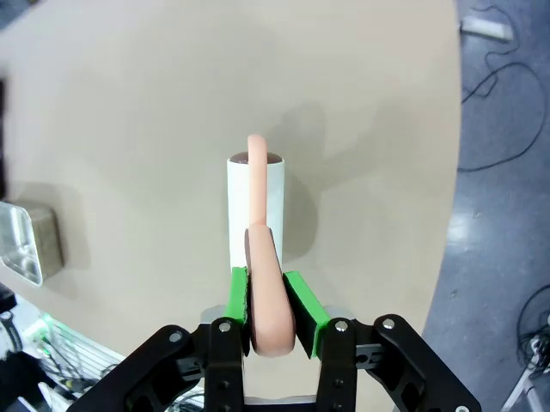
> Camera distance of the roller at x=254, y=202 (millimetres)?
roughly 193 millimetres
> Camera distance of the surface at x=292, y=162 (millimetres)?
roughly 277 millimetres
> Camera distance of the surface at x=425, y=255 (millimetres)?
roughly 260 millimetres
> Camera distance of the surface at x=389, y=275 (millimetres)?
roughly 274 millimetres
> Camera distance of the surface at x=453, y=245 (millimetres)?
roughly 1053 millimetres
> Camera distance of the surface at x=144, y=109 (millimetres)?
roughly 310 millimetres
